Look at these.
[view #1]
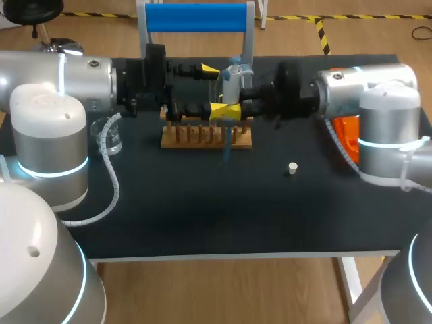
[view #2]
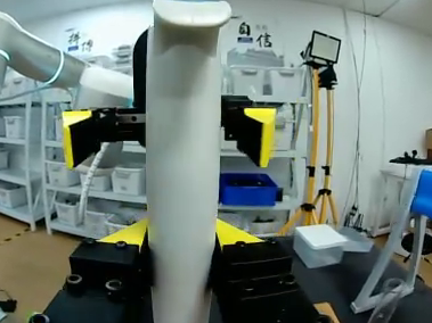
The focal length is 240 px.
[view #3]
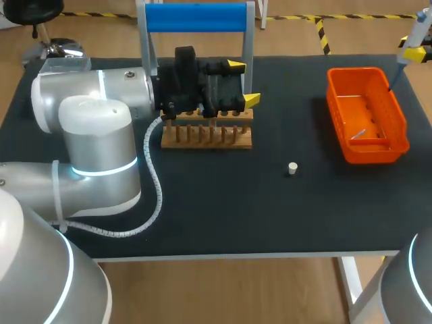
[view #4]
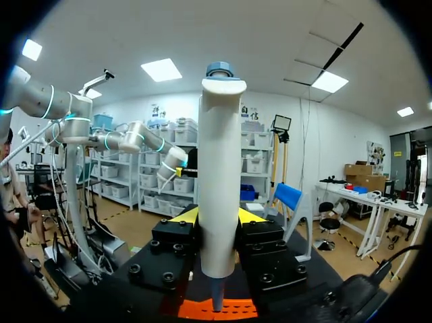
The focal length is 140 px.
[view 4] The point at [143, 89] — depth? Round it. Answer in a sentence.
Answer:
The depth is 2.7 meters.
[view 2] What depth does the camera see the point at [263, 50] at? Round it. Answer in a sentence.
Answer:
The point at [263, 50] sits about 2.2 meters away.
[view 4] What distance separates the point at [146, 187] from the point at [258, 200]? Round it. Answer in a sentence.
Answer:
They're about 2.0 meters apart.
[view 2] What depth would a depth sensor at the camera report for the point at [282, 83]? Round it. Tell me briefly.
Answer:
Roughly 1.8 meters from the viewpoint.
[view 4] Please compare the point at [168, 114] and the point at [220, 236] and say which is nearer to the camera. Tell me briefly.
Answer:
Looks like the point at [220, 236].
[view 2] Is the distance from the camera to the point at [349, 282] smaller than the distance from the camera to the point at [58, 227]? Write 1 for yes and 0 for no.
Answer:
1
